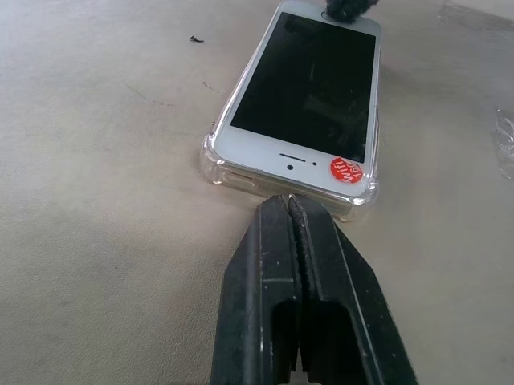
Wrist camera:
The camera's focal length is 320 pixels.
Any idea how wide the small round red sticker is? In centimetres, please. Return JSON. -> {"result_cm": 1.1}
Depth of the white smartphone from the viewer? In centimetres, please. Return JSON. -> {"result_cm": 12.1}
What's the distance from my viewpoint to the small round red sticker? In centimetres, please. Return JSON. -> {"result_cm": 11.2}
